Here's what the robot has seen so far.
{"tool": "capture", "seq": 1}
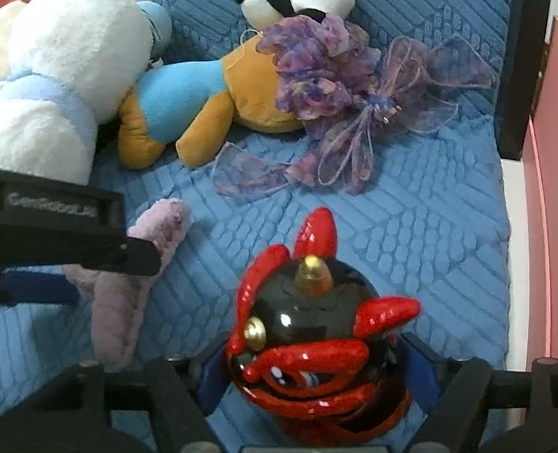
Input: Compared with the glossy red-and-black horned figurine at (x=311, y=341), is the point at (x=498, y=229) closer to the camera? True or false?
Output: False.
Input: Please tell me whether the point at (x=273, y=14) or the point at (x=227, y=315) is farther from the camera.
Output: The point at (x=273, y=14).
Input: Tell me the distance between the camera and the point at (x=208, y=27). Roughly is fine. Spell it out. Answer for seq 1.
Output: Three hundred forty-six millimetres.
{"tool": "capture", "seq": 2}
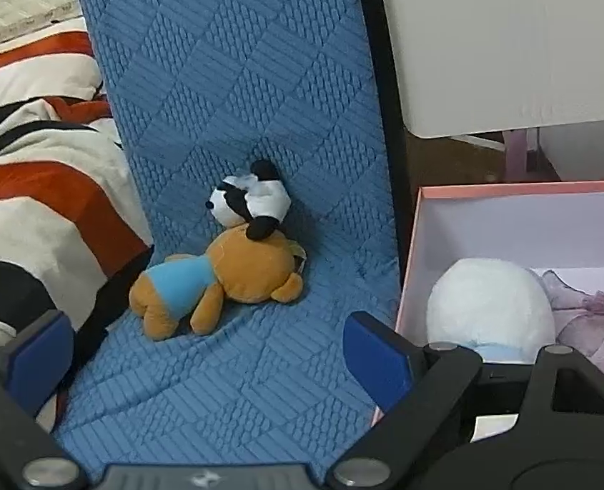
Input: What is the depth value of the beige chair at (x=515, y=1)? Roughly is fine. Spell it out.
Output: Four hundred twenty-seven millimetres.
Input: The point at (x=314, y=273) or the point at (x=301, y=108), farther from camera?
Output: The point at (x=314, y=273).
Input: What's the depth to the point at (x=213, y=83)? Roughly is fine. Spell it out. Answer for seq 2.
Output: Five hundred seventy-three millimetres.
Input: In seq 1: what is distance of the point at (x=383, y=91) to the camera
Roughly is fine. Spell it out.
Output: Two hundred seventy-three millimetres.
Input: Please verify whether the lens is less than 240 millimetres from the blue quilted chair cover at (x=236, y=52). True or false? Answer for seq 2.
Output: False.
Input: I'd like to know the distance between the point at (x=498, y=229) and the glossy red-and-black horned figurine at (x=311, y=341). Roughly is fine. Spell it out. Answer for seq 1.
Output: One hundred seventy-eight millimetres.
